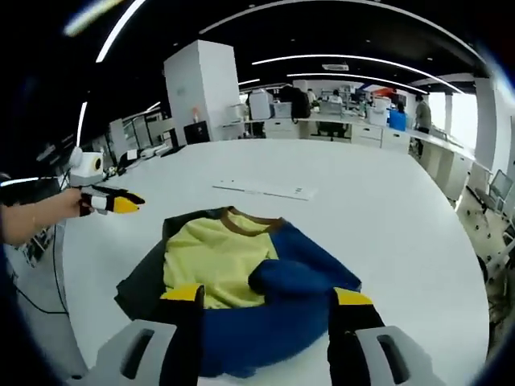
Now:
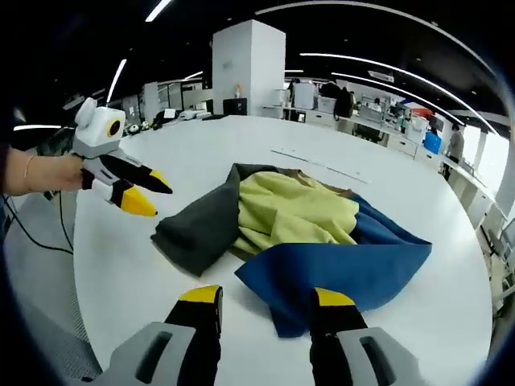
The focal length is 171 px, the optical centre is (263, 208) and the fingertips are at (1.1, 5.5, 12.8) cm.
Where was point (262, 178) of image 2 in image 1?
[192, 228]
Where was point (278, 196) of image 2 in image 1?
[203, 245]
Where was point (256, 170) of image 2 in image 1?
[186, 221]
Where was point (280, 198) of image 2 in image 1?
[204, 247]
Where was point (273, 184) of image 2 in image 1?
[200, 233]
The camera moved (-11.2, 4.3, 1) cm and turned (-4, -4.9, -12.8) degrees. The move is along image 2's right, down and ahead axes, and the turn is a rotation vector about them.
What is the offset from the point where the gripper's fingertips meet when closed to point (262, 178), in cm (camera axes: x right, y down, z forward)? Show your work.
Same point in image 1: (192, 228)
Lens distortion: too large to triangulate
Depth by eye ≈ 28.2 cm
Right of the camera = (x - centre x) * depth / focal length = (262 - 263) * 28.2 / 171 = -0.2 cm
Down from the camera = (y - centre y) * depth / focal length = (178 - 208) * 28.2 / 171 = -4.9 cm
Offset = (right, down, depth) - fingertips = (-0.2, -4.9, 28.2) - (1.1, 5.5, 12.8) = (-1.3, -10.4, 15.4) cm
Between the fingers? no
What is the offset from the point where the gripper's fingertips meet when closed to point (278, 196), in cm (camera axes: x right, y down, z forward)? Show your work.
Same point in image 1: (203, 245)
Lens distortion: too large to triangulate
Depth by eye ≈ 25.3 cm
Right of the camera = (x - centre x) * depth / focal length = (278 - 263) * 25.3 / 171 = 2.2 cm
Down from the camera = (y - centre y) * depth / focal length = (196 - 208) * 25.3 / 171 = -1.8 cm
Offset = (right, down, depth) - fingertips = (2.2, -1.8, 25.3) - (1.1, 5.5, 12.8) = (1.1, -7.3, 12.5) cm
Between the fingers? no
